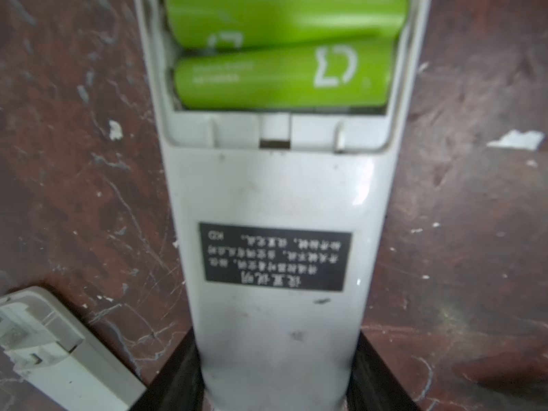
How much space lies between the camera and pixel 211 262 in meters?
0.061

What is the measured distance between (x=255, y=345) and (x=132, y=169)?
0.226ft

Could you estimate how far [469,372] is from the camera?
92 mm

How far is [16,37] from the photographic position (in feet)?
0.228

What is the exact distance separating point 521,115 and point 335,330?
69 mm

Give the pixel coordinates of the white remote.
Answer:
(273, 199)

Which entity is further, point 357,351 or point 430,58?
point 357,351

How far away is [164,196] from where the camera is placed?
0.276 feet

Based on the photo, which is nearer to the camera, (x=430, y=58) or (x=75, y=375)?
(x=430, y=58)

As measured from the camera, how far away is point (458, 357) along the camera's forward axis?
9.0cm

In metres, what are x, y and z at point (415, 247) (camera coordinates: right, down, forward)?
(0.045, 0.012, 0.073)

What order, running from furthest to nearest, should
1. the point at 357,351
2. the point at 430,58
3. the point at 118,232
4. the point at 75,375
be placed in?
the point at 75,375 > the point at 118,232 > the point at 357,351 > the point at 430,58

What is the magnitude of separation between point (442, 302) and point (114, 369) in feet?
0.575

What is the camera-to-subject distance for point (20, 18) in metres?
0.067

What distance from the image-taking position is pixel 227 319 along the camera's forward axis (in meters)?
0.069

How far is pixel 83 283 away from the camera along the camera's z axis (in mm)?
118

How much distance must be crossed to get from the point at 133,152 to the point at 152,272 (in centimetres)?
5.1

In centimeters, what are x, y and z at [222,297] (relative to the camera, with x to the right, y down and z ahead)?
(-1.4, 2.4, 6.6)
